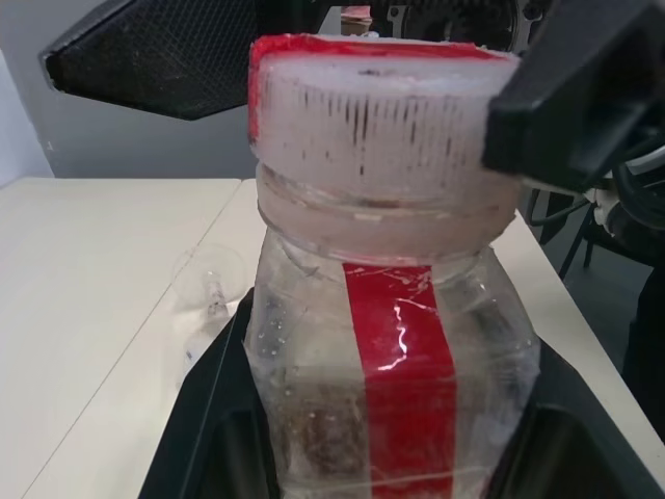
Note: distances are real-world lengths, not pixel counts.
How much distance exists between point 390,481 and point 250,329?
32 millimetres

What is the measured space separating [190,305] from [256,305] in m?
0.320

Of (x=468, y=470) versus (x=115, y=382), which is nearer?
(x=468, y=470)

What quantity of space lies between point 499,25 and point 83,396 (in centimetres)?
34.2

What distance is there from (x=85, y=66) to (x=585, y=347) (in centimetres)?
38.9

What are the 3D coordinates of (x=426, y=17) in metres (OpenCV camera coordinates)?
(0.027, -0.068, 0.116)

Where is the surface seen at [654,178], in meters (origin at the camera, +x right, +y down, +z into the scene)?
(0.184, -0.043, 0.230)

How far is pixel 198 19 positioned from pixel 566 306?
405mm

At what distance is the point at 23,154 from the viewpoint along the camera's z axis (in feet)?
2.259

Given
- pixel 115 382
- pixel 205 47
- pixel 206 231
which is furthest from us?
pixel 206 231

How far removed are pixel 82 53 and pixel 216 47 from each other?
1.00 inches

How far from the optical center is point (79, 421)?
0.281 m

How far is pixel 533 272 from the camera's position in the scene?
418mm

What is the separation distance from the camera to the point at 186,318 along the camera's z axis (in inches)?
13.96

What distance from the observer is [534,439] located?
60 millimetres

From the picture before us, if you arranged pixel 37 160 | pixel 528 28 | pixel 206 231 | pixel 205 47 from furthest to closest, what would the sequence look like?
pixel 37 160
pixel 206 231
pixel 528 28
pixel 205 47

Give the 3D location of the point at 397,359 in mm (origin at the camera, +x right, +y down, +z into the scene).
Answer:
(9, 15, 56)

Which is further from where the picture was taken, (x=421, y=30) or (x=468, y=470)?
(x=421, y=30)

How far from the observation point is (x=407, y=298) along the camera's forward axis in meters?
0.058

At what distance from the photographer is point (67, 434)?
274mm

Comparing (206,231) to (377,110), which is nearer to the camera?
(377,110)

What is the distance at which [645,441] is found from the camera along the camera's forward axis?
0.270 m

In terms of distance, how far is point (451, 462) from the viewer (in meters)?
0.061
